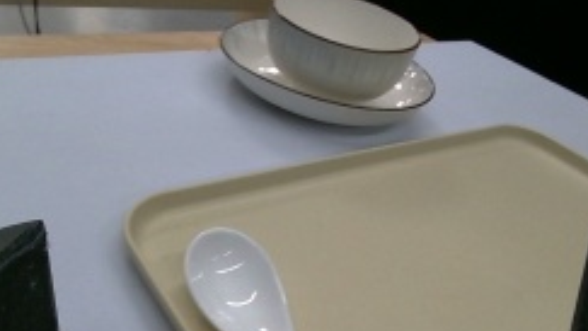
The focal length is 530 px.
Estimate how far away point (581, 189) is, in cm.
40.6
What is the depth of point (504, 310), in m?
0.275
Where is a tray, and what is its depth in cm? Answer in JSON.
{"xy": [424, 235], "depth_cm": 31.0}
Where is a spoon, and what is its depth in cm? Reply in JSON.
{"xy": [231, 276], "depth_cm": 22.9}
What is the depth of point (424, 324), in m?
0.253
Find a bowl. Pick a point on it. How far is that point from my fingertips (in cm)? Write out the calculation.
Where the fingertips would meet: at (305, 239), depth: about 11.2 cm
Bowl: at (342, 25), depth: about 43.0 cm
Forward = object depth - fingertip depth = 43.0 - 11.2 = 31.8 cm
Right of the fingertips: about 5.8 cm
Down from the fingertips: about -17.0 cm
Distance = sqrt(forward^2 + right^2 + down^2) = sqrt(31.8^2 + 5.8^2 + (-17.0)^2) = 36.5 cm
